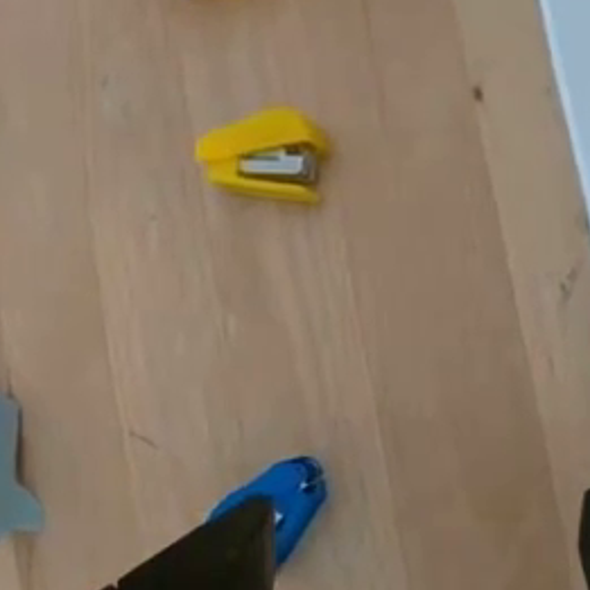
grip width for the yellow staple remover located at (258, 154) (centimeters): 2.5
the yellow staple remover located at (258, 154) tip-to-tip length (centimeters): 3.8
straight-line distance the yellow staple remover located at (258, 154) to the blue staple remover located at (290, 482) (centimeters): 9.9
